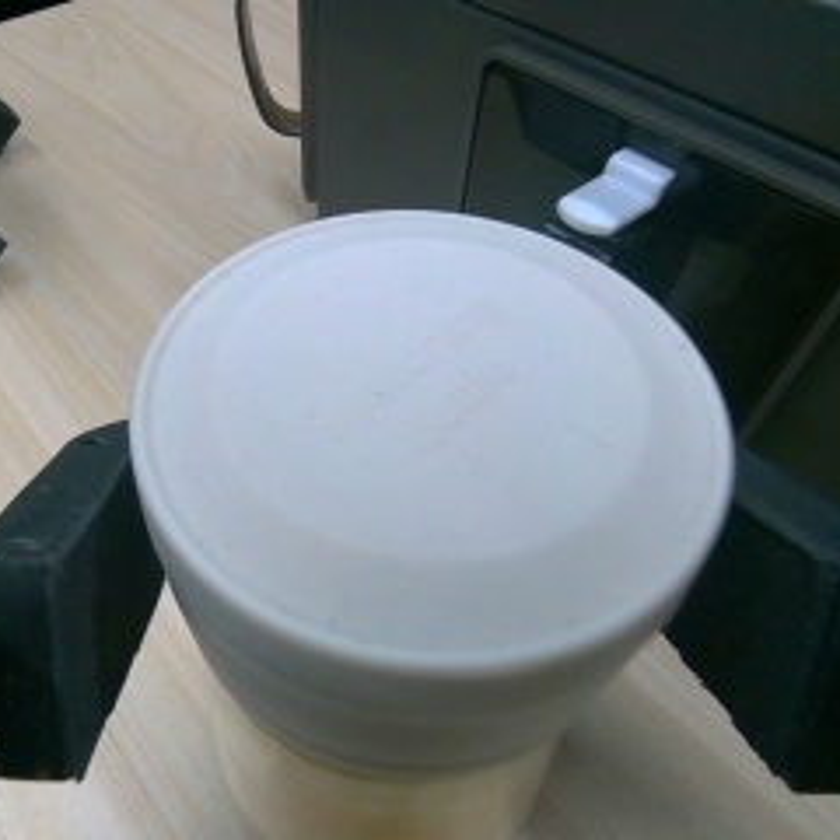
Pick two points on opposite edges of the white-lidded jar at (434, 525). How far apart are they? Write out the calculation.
Physical size ≈ 4.6 cm
Edge pixels: (148, 525), (719, 525)
Apparent size = 719 − 148 = 571 px
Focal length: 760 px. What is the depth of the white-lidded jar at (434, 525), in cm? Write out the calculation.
Depth = focal length × physical size ÷ apparent size = 760 × 4.6 ÷ 571 = 6.1 cm
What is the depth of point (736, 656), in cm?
7.7
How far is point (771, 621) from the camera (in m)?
0.073
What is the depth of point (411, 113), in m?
0.184
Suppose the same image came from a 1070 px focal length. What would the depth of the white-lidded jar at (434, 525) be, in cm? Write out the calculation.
Depth = focal length × physical size ÷ apparent size = 1070 × 4.6 ÷ 571 = 8.6 cm
